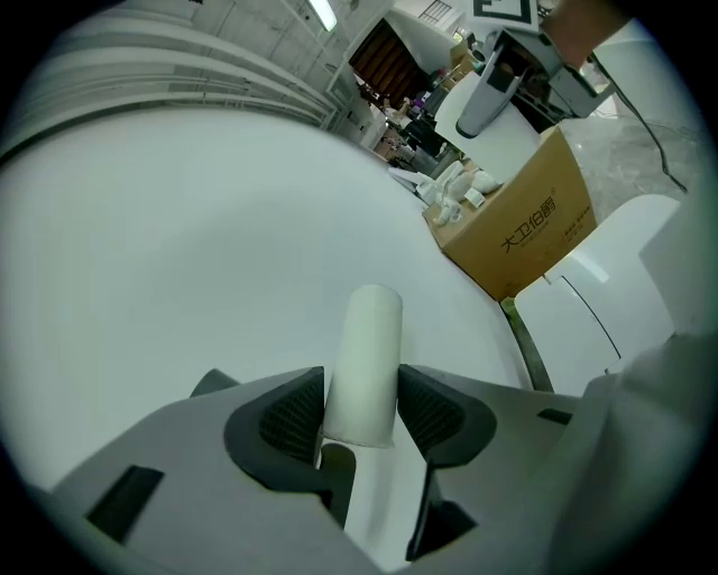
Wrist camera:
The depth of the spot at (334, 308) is 234 millimeters.
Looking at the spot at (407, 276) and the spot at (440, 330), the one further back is the spot at (407, 276).
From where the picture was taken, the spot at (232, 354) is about 130 millimeters away.
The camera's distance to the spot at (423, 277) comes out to 469 millimeters.
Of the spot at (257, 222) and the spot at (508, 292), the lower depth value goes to the spot at (257, 222).
